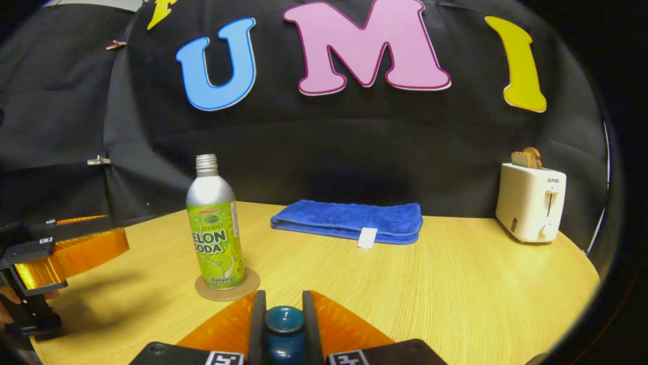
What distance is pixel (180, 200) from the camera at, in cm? approx. 84 cm
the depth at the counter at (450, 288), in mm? approx. 259 mm
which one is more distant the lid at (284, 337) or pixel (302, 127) pixel (302, 127)
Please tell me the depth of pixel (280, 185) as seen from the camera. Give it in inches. approx. 29 in
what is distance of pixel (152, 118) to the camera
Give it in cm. approx. 81 cm
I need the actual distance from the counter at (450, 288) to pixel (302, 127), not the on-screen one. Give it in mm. approx. 561 mm
